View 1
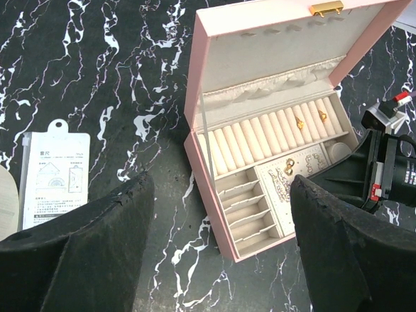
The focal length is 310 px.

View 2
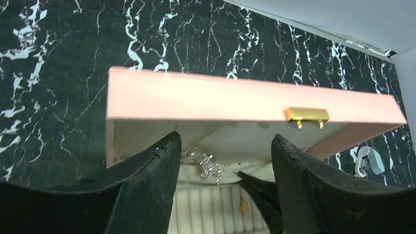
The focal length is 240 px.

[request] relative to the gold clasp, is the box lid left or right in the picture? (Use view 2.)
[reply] Left.
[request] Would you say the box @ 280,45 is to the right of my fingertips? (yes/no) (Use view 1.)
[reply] Yes.
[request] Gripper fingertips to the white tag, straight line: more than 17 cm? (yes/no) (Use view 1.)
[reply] Yes.
